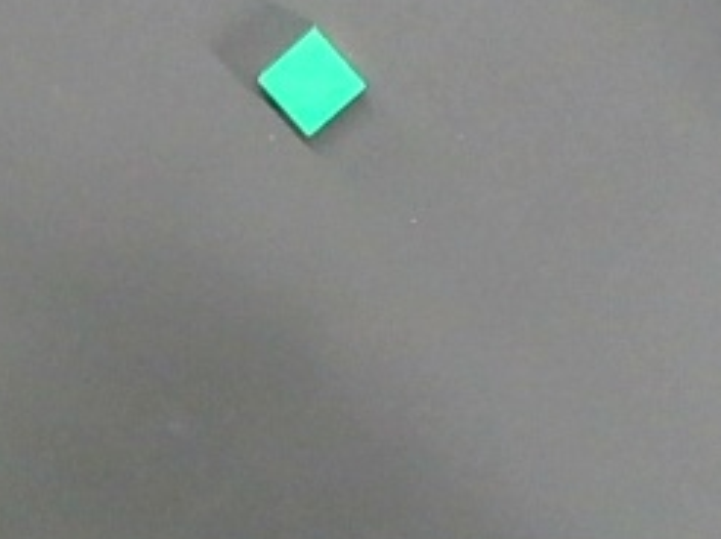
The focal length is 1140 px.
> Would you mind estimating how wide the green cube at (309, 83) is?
Approximately 3.7 cm
